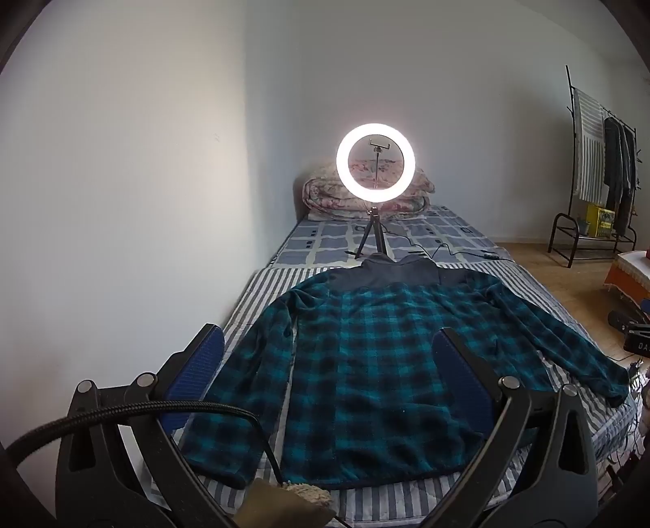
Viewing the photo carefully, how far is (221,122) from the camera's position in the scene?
0.566 m

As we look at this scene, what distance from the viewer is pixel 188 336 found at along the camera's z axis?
464 mm

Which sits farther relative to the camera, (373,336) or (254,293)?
(254,293)

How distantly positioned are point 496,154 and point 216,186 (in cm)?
205.4

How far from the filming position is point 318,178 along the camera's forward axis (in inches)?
52.71

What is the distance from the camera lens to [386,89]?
1528 mm

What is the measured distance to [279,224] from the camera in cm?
113.3

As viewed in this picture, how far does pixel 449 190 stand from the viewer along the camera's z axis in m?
1.759

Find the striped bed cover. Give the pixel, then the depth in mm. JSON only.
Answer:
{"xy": [260, 291], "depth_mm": 729}

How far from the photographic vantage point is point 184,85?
0.383m

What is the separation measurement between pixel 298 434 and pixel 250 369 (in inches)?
6.77

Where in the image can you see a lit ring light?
(376,161)

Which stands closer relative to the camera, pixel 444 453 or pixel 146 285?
pixel 444 453

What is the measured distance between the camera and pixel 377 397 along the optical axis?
0.375 meters

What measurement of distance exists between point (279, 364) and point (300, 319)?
15.6cm

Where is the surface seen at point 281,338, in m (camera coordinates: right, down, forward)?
(-0.094, 0.176, 0.510)

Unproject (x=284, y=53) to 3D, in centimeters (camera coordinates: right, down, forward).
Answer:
(-22.5, -111.3, 102.9)

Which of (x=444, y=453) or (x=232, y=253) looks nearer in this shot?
(x=444, y=453)

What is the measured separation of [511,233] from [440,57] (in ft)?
5.297
